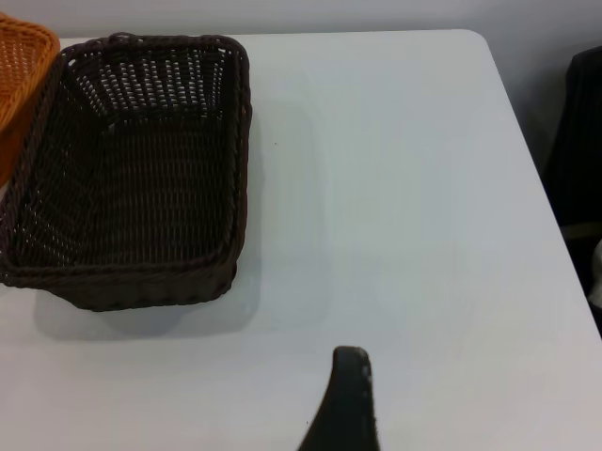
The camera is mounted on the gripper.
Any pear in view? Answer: No
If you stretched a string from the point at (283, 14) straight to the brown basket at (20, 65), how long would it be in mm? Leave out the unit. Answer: 324
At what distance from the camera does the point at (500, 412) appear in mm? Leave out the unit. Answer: 455
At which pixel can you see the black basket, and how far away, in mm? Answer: (132, 178), 588 millimeters
